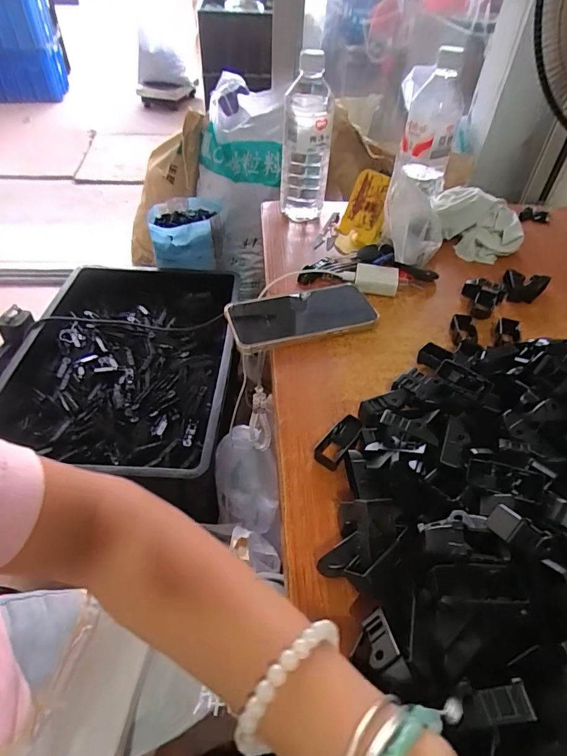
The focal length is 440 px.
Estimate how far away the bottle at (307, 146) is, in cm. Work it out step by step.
Edge pixels: (311, 49), (303, 222)
Physical span ≈ 24.8 cm
Apparent span = √((311 − 303)² + (222 − 49)²) = 173 px
Distance from the camera = focal length × physical span / apparent span = 440 × 24.8 / 173 = 63.1 cm
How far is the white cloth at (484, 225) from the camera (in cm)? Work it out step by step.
Edge pixels: (439, 225), (522, 225)
Physical span ≈ 12.1 cm
Apparent span = 522 − 439 = 83 px
Distance from the camera = focal length × physical span / apparent span = 440 × 12.1 / 83 = 64.1 cm
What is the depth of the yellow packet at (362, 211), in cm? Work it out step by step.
Edge pixels: (380, 172), (347, 254)
Physical span ≈ 12.3 cm
Apparent span = √((380 − 347)² + (254 − 172)²) = 88 px
Distance from the camera = focal length × physical span / apparent span = 440 × 12.3 / 88 = 61.5 cm
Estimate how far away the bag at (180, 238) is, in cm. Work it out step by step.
Edge pixels: (148, 231), (221, 231)
Physical span ≈ 19.0 cm
Apparent span = 221 − 148 = 73 px
Distance from the camera = focal length × physical span / apparent span = 440 × 19.0 / 73 = 114.5 cm
